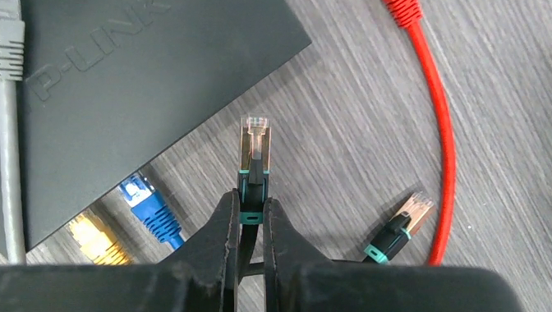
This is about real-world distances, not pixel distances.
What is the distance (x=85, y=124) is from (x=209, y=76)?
54 millimetres

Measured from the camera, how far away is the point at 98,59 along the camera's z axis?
139 millimetres

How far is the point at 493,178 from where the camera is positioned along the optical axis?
0.665ft

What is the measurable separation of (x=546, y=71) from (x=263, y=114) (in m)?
0.159

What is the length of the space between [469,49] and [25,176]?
0.723ft

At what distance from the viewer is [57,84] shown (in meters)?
0.138

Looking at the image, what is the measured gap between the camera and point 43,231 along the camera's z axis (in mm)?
142

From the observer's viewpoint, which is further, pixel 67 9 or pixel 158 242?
pixel 158 242

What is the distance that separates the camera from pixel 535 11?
19.6 centimetres

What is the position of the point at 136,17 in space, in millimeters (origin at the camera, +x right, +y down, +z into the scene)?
(-56, -55, 140)

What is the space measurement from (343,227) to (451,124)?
0.255 feet

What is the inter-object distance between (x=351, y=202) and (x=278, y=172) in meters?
0.043

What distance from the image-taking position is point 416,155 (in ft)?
0.635

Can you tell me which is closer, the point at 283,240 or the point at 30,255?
the point at 283,240

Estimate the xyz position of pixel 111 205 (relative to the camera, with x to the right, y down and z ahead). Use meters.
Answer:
(-0.081, 0.024, 0.170)

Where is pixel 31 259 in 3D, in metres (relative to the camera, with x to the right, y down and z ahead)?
(-0.120, 0.051, 0.167)

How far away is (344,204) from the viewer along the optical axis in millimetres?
190

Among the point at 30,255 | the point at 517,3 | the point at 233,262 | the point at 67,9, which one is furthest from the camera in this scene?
the point at 517,3

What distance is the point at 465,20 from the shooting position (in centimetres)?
19.0

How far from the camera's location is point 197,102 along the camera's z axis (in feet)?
0.484

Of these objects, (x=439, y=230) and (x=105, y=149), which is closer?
(x=105, y=149)

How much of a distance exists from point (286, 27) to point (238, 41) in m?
0.021

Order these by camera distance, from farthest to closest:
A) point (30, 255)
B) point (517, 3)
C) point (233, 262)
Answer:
point (517, 3), point (30, 255), point (233, 262)
